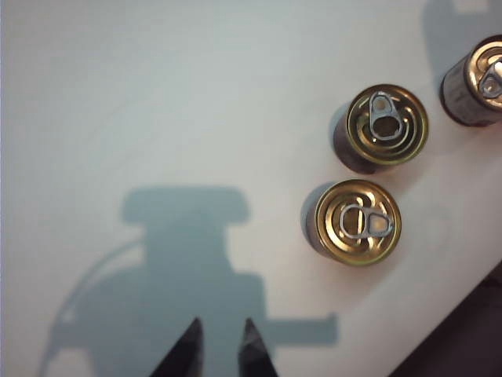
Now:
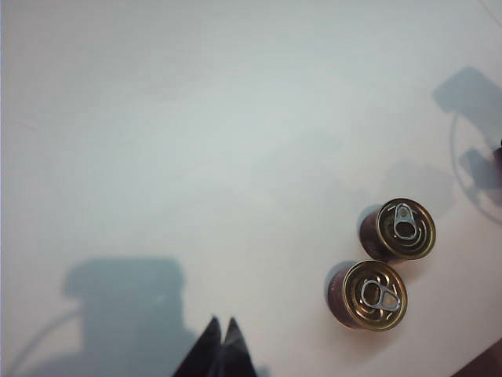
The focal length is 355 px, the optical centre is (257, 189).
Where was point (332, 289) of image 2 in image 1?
[307, 224]
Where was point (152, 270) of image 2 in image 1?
[90, 257]
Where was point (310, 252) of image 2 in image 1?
[275, 185]
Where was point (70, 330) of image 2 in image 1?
[21, 344]
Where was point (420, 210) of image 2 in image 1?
[402, 94]
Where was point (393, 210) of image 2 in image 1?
[366, 104]
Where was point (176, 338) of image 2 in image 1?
[139, 324]
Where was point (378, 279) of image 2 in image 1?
[359, 200]
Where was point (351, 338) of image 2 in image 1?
[345, 272]
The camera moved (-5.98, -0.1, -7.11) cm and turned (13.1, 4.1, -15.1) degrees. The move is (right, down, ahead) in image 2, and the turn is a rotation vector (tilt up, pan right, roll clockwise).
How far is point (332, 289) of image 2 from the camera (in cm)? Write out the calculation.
Same point in image 1: (307, 224)
Lens distortion: small
Without the rotation = (307, 224) rotated by (-13.1, -4.1, 15.1) degrees = (261, 317)
Parallax in x = 261 - 332 = -71 px
Pixels from centre = 261 - 257 = 4 px
Depth = (focal length · move right - pixels from centre · move ahead) / parallax = (355 · (-5.98) - 4 · (-7.11)) / (-71) = (-2122.9 - (-28.44)) / (-71) = -2094.46 / (-71) = 29.5 cm
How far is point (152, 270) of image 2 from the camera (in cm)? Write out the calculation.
Same point in image 1: (90, 257)
Lens distortion: small
Without the rotation = (90, 257) rotated by (-13.1, -4.1, 15.1) degrees = (22, 294)
Parallax in x = 22 - 152 = -130 px
Pixels from centre = 22 - 257 = -235 px
Depth = (focal length · move right - pixels from centre · move ahead) / parallax = (355 · (-5.98) - (-235) · (-7.11)) / (-130) = (-2122.9 - 1670.85) / (-130) = -3793.75 / (-130) = 29.2 cm
